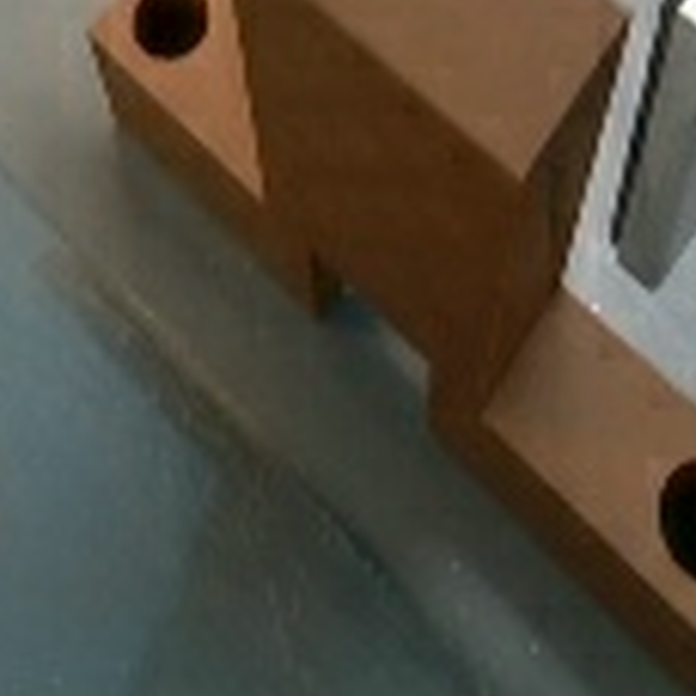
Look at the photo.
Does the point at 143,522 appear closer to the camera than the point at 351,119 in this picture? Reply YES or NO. NO.
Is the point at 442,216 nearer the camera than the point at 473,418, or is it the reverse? Looks like the point at 442,216.
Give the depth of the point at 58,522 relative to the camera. 177 millimetres from the camera.
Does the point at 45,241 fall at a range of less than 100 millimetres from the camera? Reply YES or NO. NO.
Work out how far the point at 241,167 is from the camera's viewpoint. Close to 218 millimetres.
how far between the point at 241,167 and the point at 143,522 Estimated: 66 millimetres.
